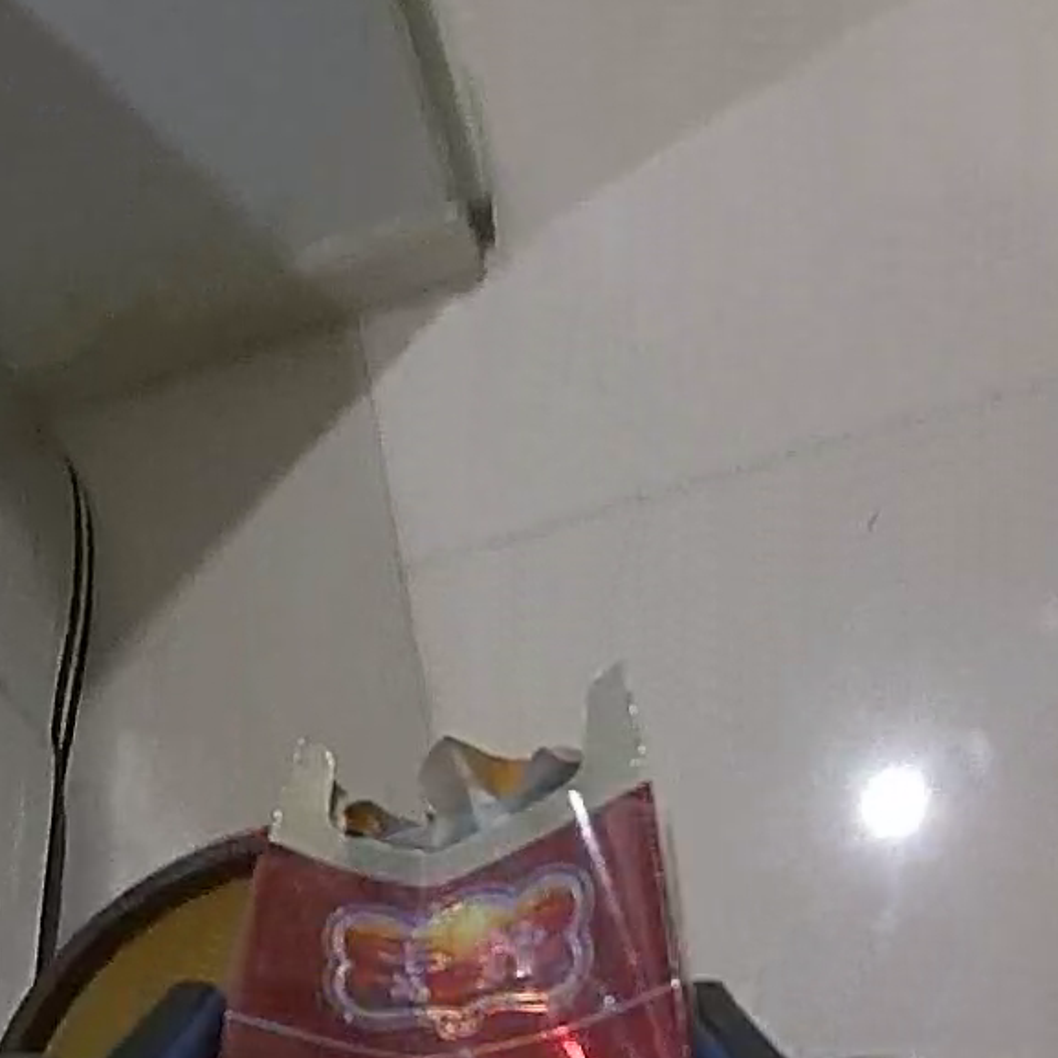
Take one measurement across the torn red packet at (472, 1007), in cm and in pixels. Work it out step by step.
Physical size ≈ 4.3 cm
Edges: (222, 1048), (680, 973)
Size in pixels = √((680 − 222)² + (1048 − 973)²) = 464 px
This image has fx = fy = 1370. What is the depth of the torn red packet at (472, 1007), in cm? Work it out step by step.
Depth = focal length × physical size ÷ size in pixels = 1370 × 4.3 ÷ 464 = 12.7 cm
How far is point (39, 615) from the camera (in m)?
0.92
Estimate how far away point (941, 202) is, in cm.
103.5
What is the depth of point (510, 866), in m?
0.14
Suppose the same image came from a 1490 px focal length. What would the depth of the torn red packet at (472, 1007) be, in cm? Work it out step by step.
Depth = focal length × physical size ÷ size in pixels = 1490 × 4.3 ÷ 464 = 13.8 cm
